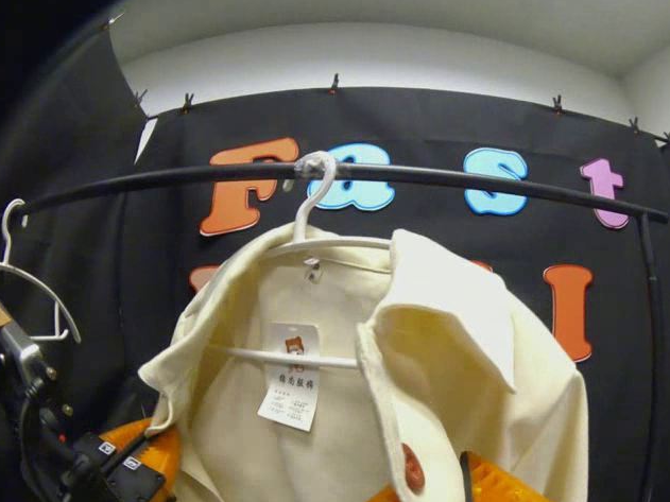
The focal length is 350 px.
Operator: Estimate the camera's range to the point at 450,67.
Robot: around 1.735 meters
Operator: Estimate the camera's range to the point at 256,132.
Robot: around 1.054 meters
Operator: Estimate the camera's range to the point at 303,261.
Robot: around 0.262 meters
Operator: Estimate the camera's range to the point at 658,374.
Robot: around 0.235 meters
Operator: Estimate the camera's range to the point at 527,53.
Robot: around 1.778 meters
Operator: Estimate the camera's range to the point at 230,326.
Robot: around 0.255 meters
Operator: How far does the camera sit from the point at 429,127?
Robot: around 0.979 meters
Operator: How much distance lies between the point at 230,326 and the point at 303,261, point to point?
Robot: around 0.081 meters
